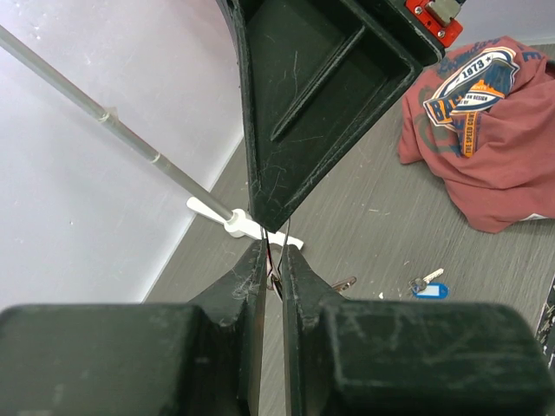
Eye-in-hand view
Question: Depth to the point at x=425, y=168, please.
Answer: Around 588 millimeters.

Question: Work out whether the point at x=496, y=40 or the point at x=42, y=234 is the more distant one.
Answer: The point at x=42, y=234.

Question: I'm checking: the point at x=333, y=92 further than 270 millimeters from the camera?
Answer: No.

Question: Tell me by how much the point at x=40, y=86 is farther from the camera than the point at x=311, y=147.
Answer: Around 469 millimeters.

Question: If I'm looking through this camera, how far away is the point at x=197, y=147?
Answer: Around 849 millimeters.

